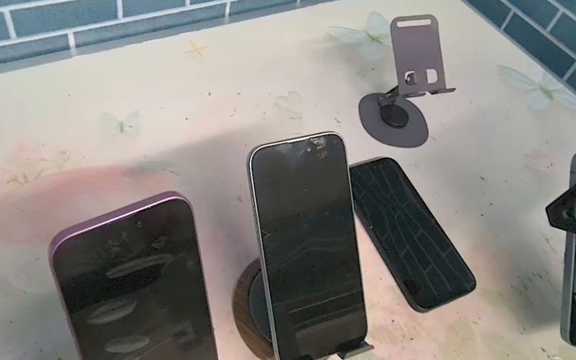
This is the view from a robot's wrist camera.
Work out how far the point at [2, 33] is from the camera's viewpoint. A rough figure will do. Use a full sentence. The z-distance from the camera to the point at [2, 33] is 18 inches.
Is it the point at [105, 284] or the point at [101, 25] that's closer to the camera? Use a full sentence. Of the point at [105, 284] and the point at [101, 25], the one in front from the camera's view is the point at [105, 284].
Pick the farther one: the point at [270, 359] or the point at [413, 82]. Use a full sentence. Out of the point at [270, 359] and the point at [413, 82], the one further from the camera is the point at [413, 82].
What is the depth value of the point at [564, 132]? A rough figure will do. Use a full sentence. The point at [564, 132] is at a depth of 23 inches.
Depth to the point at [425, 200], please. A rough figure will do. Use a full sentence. The depth of the point at [425, 200] is 19 inches.
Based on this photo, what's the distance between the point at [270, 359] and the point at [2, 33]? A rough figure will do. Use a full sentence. From the point at [270, 359] to the point at [2, 33] it is 17 inches.
